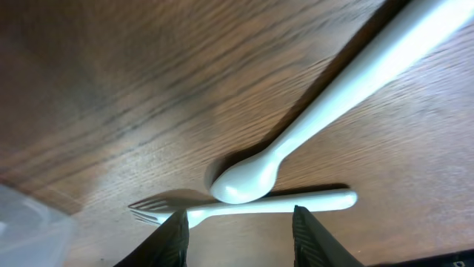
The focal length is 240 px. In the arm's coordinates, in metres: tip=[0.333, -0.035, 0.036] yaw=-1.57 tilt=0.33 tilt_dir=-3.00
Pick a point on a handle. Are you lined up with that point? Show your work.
Handle: pixel (336, 199)
Where the gripper would land: (231, 138)
Error right in the picture ≈ 0.070 m
Error up in the picture ≈ -0.053 m
Picture right, in the arm's axes = (cos(yaw), sin(yaw)) = (cos(-1.57), sin(-1.57)) = (0.001, -1.000)
Picture up, in the arm's axes = (-sin(yaw), cos(yaw)) = (1.000, 0.001)
Move = error right · picture right + error up · picture up = 0.070 · (0.001, -1.000) + (-0.053) · (1.000, 0.001) = (-0.053, -0.070) m
Goal = tip + move = (0.333, -0.035) + (-0.053, -0.070) = (0.280, -0.105) m
Distance to move = √((-0.053)² + (-0.070)²) = 0.088 m
Lined up (within 0.02 m)? 0.088 ≥ 0.02, so no
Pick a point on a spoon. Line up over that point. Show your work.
Spoon: pixel (430, 18)
Where the gripper would land: (231, 138)
Error right in the picture ≈ 0.066 m
Error up in the picture ≈ 0.064 m
Picture right, in the arm's axes = (cos(yaw), sin(yaw)) = (cos(-1.57), sin(-1.57)) = (0.001, -1.000)
Picture up, in the arm's axes = (-sin(yaw), cos(yaw)) = (1.000, 0.001)
Move = error right · picture right + error up · picture up = 0.066 · (0.001, -1.000) + 0.064 · (1.000, 0.001) = (0.064, -0.066) m
Goal = tip + move = (0.333, -0.035) + (0.064, -0.066) = (0.397, -0.101) m
Distance to move = √(0.064² + (-0.066)²) = 0.092 m
Lined up already (within 0.02 m)? 0.092 ≥ 0.02, so no
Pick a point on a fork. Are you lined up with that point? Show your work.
Fork: pixel (152, 211)
Where the gripper would land: (231, 138)
Error right in the picture ≈ -0.059 m
Error up in the picture ≈ -0.075 m
Picture right, in the arm's axes = (cos(yaw), sin(yaw)) = (cos(-1.57), sin(-1.57)) = (0.001, -1.000)
Picture up, in the arm's axes = (-sin(yaw), cos(yaw)) = (1.000, 0.001)
Move = error right · picture right + error up · picture up = -0.059 · (0.001, -1.000) + (-0.075) · (1.000, 0.001) = (-0.075, 0.059) m
Goal = tip + move = (0.333, -0.035) + (-0.075, 0.059) = (0.258, 0.024) m
Distance to move = √((-0.075)² + 0.059²) = 0.095 m
Lined up (within 0.02 m)? 0.095 ≥ 0.02, so no
